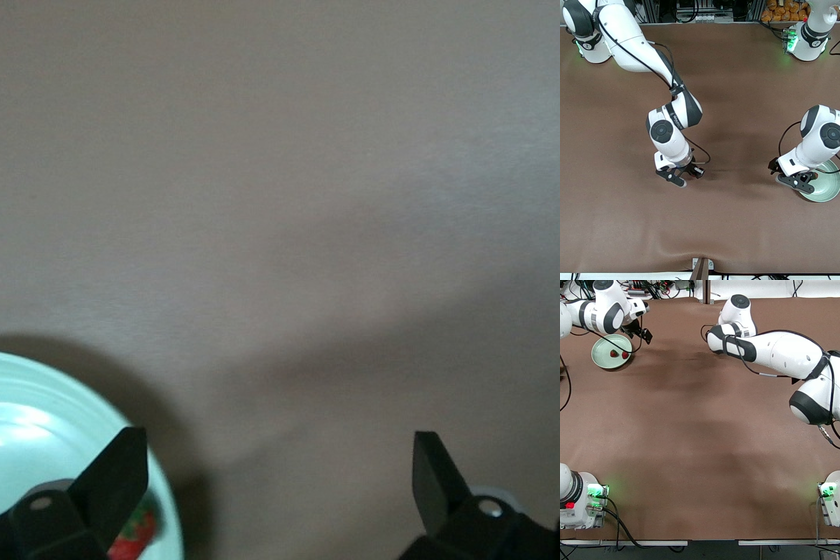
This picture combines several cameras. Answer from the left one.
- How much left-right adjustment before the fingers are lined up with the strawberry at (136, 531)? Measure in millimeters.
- Roughly 68 mm to the left for the strawberry at (136, 531).
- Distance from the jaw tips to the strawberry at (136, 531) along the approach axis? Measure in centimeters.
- About 3.3 cm, forward only.
